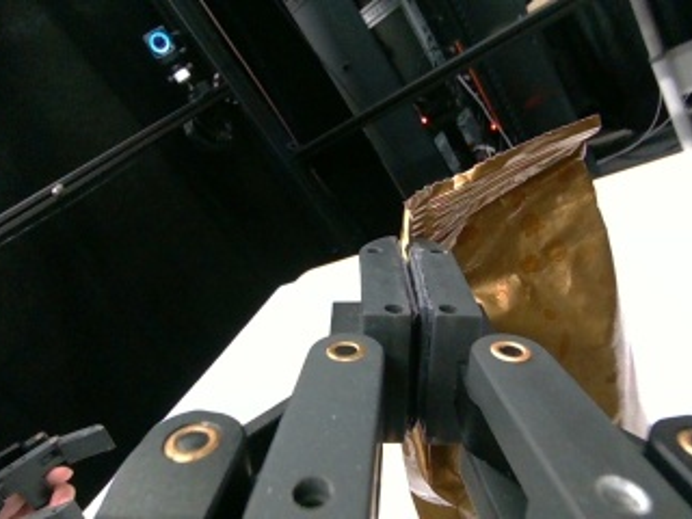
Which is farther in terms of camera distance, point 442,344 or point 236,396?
point 236,396

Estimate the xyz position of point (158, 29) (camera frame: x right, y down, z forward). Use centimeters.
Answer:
(-57.3, -70.8, 145.3)

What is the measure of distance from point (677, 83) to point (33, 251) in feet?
6.189

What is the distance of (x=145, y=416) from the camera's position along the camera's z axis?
131.4cm

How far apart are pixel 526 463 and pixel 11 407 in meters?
1.379

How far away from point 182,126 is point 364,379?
5.126ft

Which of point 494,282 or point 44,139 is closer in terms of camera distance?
point 494,282

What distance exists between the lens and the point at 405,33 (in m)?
2.048

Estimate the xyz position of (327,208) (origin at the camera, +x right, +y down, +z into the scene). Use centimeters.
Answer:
(-6.5, -18.5, 172.0)

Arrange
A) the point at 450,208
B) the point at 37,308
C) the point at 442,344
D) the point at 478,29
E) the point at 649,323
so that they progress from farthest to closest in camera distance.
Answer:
the point at 478,29
the point at 37,308
the point at 649,323
the point at 450,208
the point at 442,344

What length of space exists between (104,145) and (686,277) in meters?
1.432

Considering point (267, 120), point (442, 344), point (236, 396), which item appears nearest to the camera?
point (442, 344)

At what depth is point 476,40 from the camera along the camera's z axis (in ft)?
6.251

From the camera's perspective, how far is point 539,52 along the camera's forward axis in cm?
151.9

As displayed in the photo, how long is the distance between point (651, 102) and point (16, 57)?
6.591 ft

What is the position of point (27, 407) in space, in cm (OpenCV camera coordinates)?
(-76.3, 35.5, 114.2)

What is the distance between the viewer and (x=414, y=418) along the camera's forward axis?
9.0cm

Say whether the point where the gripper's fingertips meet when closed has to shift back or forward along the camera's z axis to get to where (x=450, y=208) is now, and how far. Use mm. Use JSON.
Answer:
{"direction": "forward", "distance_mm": 28}

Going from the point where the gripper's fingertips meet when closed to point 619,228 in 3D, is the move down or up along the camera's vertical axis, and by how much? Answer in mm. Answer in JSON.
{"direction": "up", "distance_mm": 32}

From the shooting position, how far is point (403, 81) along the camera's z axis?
214.7 centimetres

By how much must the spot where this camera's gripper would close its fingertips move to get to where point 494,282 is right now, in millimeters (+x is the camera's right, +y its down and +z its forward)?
(33, 1, 30)

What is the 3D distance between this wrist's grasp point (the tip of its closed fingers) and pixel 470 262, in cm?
4.0

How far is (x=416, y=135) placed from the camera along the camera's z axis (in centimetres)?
164.2

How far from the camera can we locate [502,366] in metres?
0.066

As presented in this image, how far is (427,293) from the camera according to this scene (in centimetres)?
8.7

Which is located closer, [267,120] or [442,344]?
[442,344]

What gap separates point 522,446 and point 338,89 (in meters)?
1.676
